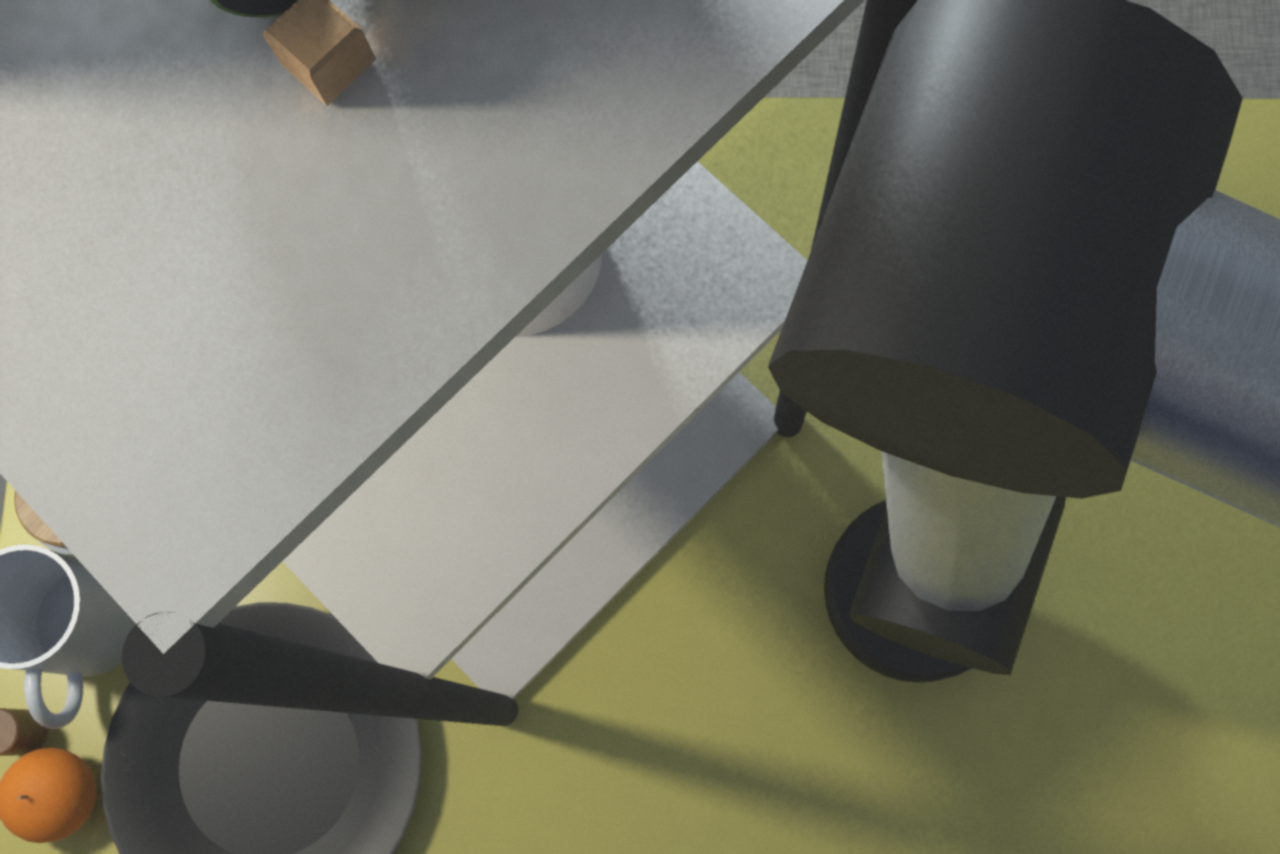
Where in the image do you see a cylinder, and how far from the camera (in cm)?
[20,732], 91.7 cm

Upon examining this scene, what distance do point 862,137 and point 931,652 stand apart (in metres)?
0.507

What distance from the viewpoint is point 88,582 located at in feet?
2.932

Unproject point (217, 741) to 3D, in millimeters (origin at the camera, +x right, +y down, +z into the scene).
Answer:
(-289, 215, 947)

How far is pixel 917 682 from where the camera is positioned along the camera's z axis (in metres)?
0.932

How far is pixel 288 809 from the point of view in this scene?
0.935 metres

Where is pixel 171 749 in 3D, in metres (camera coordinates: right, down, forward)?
(-0.320, 0.220, 0.945)

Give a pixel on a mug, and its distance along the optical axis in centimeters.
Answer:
(46, 620), 97.1 centimeters

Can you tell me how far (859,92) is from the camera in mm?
470

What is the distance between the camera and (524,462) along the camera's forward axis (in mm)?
664

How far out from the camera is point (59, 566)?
0.952 m

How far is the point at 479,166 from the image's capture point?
0.375 metres

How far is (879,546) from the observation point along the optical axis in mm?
785

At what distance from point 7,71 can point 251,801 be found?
660mm

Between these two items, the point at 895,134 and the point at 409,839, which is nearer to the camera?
the point at 895,134

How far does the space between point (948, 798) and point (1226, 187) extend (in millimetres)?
485

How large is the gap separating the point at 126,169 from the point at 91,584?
0.587m

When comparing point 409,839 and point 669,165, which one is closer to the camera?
point 669,165
